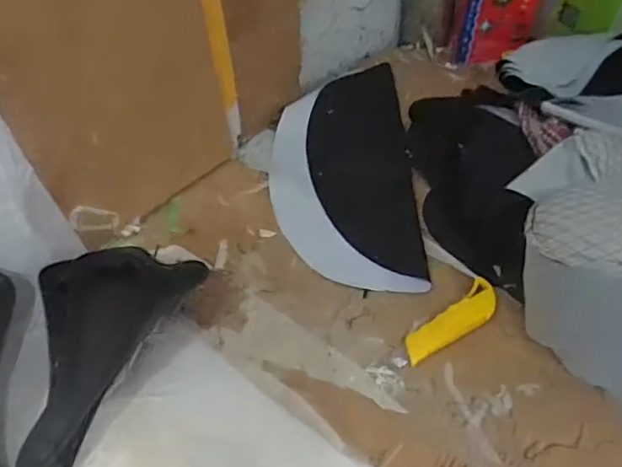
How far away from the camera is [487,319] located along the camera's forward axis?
606mm

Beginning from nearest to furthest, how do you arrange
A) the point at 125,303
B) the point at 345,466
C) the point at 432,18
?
the point at 345,466 < the point at 125,303 < the point at 432,18

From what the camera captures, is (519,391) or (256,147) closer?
(519,391)

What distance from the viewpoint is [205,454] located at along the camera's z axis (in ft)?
1.770

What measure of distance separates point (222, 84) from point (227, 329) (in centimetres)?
31.1

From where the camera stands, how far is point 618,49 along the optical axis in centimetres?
78.8

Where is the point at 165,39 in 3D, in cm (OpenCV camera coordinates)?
(-16.6, -22.2, 62.9)

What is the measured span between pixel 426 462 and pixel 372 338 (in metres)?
0.138

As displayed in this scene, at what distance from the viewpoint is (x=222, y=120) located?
73.4 centimetres

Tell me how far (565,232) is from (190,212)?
1.505 ft

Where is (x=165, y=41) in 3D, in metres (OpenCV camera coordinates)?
(-0.166, -0.219, 0.632)

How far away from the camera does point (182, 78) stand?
668mm

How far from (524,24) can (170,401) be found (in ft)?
2.601

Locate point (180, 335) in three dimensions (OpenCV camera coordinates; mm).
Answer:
(-146, 115, 619)

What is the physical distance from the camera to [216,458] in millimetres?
537

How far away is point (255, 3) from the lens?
700 millimetres

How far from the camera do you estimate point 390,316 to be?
2.050 ft

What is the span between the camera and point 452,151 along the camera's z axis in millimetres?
749

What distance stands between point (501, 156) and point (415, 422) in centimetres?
34.9

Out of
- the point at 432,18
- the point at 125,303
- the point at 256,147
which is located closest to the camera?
the point at 125,303

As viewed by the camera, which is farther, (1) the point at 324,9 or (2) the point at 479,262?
(1) the point at 324,9

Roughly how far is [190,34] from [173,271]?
11.02 inches

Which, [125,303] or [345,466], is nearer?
[345,466]
